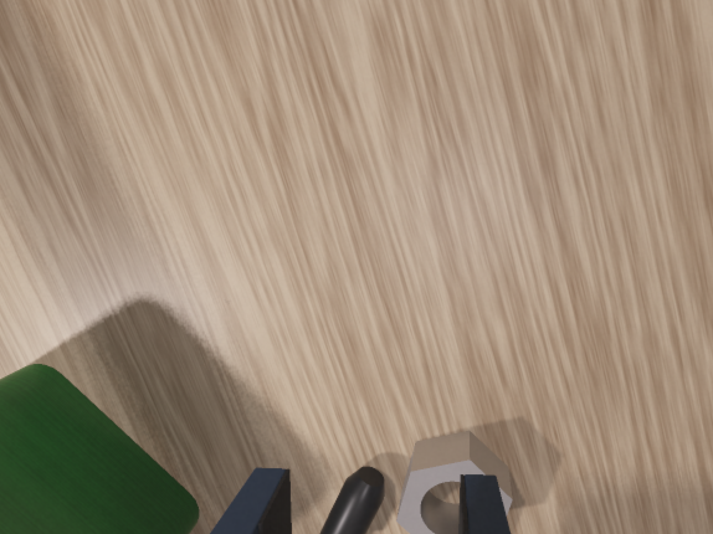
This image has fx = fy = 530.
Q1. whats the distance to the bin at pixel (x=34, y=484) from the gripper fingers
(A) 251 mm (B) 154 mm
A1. B

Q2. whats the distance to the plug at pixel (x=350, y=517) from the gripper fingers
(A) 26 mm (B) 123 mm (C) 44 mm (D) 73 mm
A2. B

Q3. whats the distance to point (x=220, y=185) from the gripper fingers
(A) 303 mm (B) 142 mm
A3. B

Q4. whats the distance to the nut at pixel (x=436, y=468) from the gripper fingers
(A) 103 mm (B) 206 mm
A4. A

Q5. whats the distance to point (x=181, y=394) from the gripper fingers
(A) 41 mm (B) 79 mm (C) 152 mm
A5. C

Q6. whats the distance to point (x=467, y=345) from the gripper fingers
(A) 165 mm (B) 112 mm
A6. B

